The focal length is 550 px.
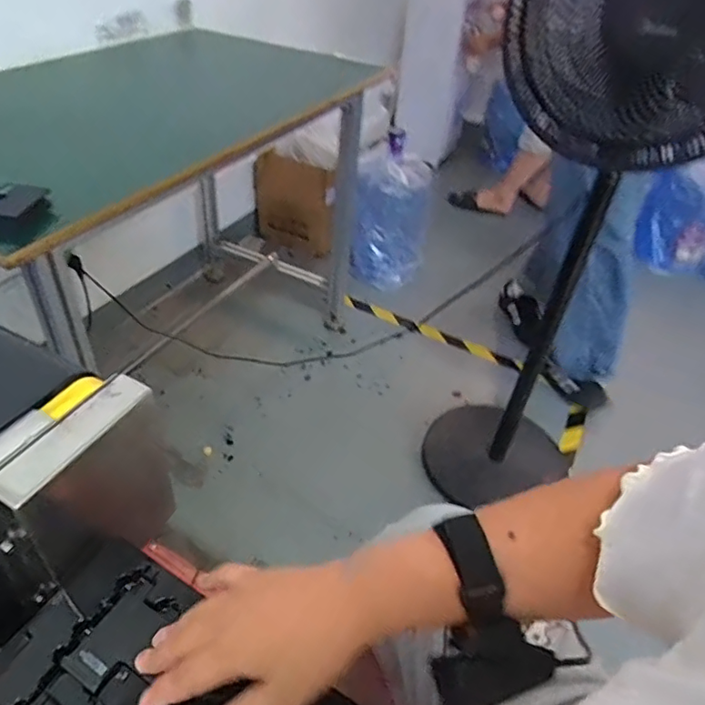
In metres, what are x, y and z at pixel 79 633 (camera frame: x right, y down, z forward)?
(-0.196, 0.201, 0.393)

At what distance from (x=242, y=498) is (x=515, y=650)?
1031 mm

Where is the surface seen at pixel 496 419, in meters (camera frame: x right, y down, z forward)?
(0.380, 0.178, 1.495)

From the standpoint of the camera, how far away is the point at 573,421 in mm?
1549

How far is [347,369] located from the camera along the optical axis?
1622mm

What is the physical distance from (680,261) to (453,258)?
874 millimetres

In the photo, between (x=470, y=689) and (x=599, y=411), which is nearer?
(x=470, y=689)

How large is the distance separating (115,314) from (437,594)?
57.13 inches

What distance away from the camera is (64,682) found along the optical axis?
369 mm

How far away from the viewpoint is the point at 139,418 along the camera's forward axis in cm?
136.3

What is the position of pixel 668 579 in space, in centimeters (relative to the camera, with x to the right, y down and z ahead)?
(12.9, 9.3, 23.6)

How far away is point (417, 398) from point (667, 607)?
1.378 meters

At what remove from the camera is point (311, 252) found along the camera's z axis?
2061mm

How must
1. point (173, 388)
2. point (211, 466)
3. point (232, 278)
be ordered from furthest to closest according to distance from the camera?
1. point (232, 278)
2. point (173, 388)
3. point (211, 466)

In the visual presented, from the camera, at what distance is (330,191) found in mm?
1666

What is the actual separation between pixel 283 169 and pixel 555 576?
1823mm

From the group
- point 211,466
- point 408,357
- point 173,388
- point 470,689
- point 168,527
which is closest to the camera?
point 470,689

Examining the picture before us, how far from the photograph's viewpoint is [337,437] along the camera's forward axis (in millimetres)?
1505

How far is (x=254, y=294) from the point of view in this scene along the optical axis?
5.748ft

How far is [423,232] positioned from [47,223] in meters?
1.386

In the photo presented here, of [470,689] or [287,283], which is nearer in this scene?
[470,689]

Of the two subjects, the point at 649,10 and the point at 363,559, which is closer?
the point at 363,559

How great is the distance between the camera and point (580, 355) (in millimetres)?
1523
